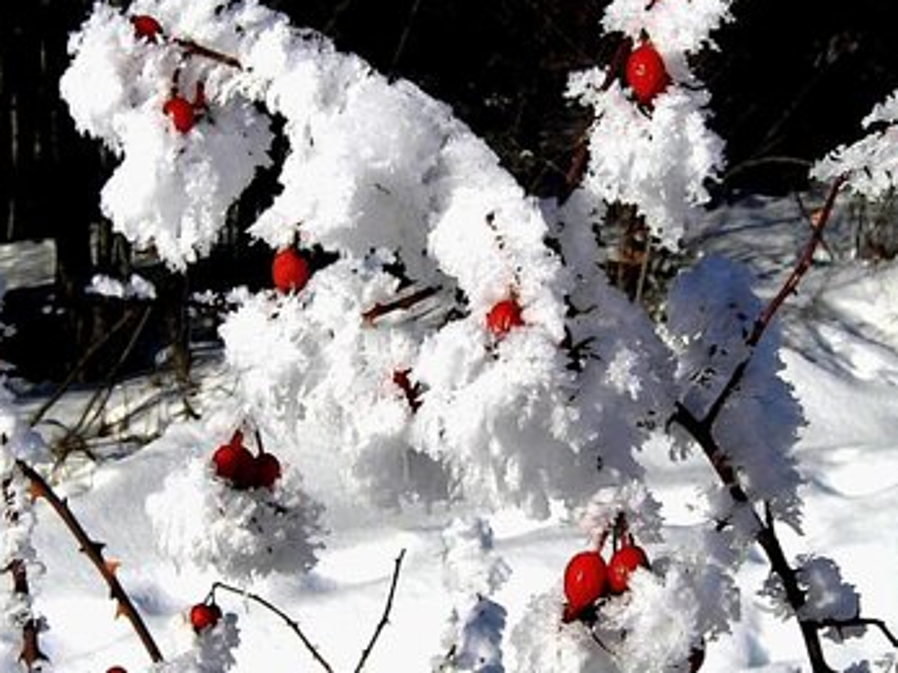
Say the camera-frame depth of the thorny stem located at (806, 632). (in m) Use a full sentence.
The camera sees the thorny stem located at (806, 632) at a depth of 0.710 m.
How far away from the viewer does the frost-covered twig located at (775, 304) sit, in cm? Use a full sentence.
Looking through the camera, the frost-covered twig located at (775, 304) is about 64.7 cm away.
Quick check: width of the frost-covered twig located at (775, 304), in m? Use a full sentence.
The width across the frost-covered twig located at (775, 304) works out to 0.003 m.
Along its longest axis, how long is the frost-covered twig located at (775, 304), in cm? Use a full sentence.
The longest side of the frost-covered twig located at (775, 304) is approximately 6.9 cm.
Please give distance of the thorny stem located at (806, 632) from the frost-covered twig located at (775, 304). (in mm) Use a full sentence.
A straight line from the thorny stem located at (806, 632) to the frost-covered twig located at (775, 304) would be 106 mm long.
